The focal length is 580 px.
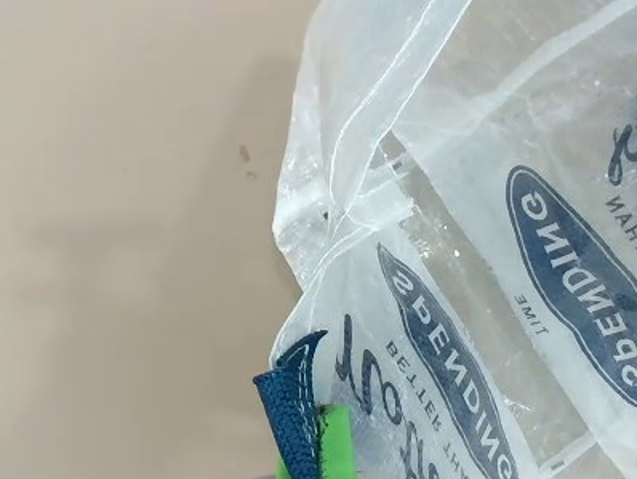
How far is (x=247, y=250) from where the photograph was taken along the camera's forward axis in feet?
1.146

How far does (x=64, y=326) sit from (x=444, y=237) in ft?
0.775

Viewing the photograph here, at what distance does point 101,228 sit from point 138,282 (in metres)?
0.041

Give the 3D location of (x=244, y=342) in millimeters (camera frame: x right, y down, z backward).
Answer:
(-45, 62, -346)

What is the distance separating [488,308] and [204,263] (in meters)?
0.172

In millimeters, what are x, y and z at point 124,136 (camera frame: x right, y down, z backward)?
(-120, -65, -344)

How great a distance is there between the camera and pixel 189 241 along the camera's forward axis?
346 mm

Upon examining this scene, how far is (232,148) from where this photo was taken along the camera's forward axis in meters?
0.351

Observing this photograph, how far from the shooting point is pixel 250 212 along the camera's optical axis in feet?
1.151

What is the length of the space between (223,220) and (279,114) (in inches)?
2.90

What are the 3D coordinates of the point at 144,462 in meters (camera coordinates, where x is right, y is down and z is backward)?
(-0.110, 0.137, -0.335)

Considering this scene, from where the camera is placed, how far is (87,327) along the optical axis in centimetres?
33.6

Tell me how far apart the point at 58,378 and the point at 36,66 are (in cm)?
20.0

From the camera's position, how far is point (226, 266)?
0.347 meters

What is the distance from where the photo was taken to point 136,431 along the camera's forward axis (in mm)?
335

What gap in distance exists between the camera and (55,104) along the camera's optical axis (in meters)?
0.339

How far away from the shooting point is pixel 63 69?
0.340 m

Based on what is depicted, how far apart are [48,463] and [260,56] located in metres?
0.293
